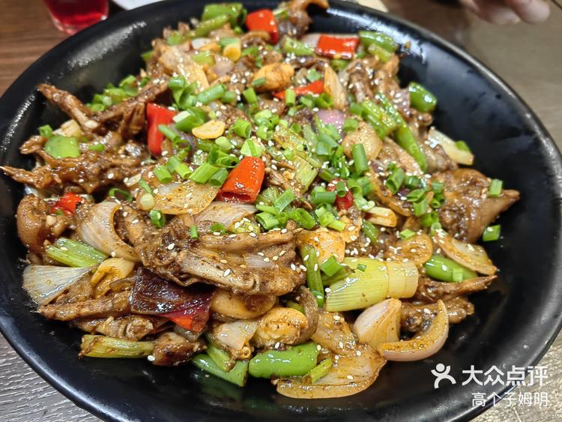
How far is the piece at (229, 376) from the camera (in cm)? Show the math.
Opposite edges: (192, 362), (247, 371)
True size ≈ 2.7 cm
Size in the image = √((247 - 192)² + (371 - 362)²) = 56 px
Focal length ≈ 440 px
Distance from the camera = focal length · true size / size in the image = 440 · 2.7 / 56 = 21.2 cm
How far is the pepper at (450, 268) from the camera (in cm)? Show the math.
Opposite edges: (431, 256), (477, 276)
True size ≈ 2.5 cm
Size in the image = √((477 - 431)² + (276 - 256)²) = 50 px
Distance from the camera = focal length · true size / size in the image = 440 · 2.5 / 50 = 22.0 cm
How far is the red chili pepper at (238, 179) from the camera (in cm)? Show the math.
Opposite edges: (220, 188), (261, 187)
True size ≈ 2.0 cm
Size in the image = √((261 - 220)² + (188 - 187)²) = 41 px
Distance from the camera = focal length · true size / size in the image = 440 · 2.0 / 41 = 21.5 cm
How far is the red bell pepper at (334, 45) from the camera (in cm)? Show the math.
Opposite edges: (316, 45), (357, 48)
True size ≈ 3.2 cm
Size in the image = √((357 - 316)² + (48 - 45)²) = 41 px
Distance from the camera = focal length · true size / size in the image = 440 · 3.2 / 41 = 34.3 cm
